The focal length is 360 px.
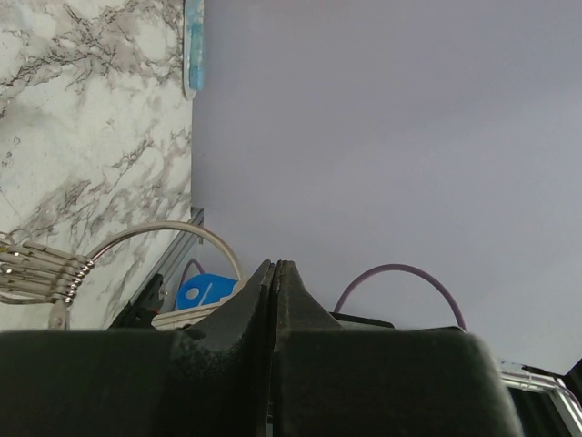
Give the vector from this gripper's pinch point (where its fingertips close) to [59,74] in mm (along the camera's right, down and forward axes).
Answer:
(-185, -140, 139)

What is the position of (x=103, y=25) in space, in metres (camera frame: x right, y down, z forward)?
(-0.179, -0.185, 0.329)

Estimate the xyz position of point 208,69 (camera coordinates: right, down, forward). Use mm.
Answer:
(-148, -265, 612)

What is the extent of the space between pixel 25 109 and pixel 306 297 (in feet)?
0.92

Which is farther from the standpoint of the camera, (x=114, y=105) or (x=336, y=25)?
(x=336, y=25)

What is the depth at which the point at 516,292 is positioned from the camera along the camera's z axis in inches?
29.27

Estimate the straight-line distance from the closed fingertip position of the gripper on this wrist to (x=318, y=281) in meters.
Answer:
0.67

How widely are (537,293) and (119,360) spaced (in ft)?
2.92

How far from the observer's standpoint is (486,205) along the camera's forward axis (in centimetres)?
66.0

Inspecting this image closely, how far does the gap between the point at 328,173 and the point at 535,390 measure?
28.63 inches

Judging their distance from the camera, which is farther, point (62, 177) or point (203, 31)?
point (203, 31)

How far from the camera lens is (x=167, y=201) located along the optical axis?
1.898 ft

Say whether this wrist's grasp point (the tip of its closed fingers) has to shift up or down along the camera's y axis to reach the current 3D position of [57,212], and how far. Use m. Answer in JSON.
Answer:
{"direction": "up", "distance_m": 0.028}

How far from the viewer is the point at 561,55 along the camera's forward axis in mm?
531

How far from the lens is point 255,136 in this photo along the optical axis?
2.162 ft

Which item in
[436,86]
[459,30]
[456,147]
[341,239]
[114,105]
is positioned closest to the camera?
[114,105]

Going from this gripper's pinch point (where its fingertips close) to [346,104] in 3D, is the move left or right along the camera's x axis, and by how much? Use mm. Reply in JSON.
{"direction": "right", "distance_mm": 96}

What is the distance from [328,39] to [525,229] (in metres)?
0.50

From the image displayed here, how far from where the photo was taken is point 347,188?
683 mm

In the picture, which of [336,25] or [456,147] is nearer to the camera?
[336,25]

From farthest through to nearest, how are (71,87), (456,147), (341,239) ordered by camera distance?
(341,239)
(456,147)
(71,87)

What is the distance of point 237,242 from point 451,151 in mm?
463

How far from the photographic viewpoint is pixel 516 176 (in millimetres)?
627

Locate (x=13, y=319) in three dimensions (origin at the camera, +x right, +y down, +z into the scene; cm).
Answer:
(-23.1, 7.9, 29.0)

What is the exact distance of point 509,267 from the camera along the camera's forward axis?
71.7cm

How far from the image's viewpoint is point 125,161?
41.9 centimetres

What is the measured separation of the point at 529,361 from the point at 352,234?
54.1 centimetres
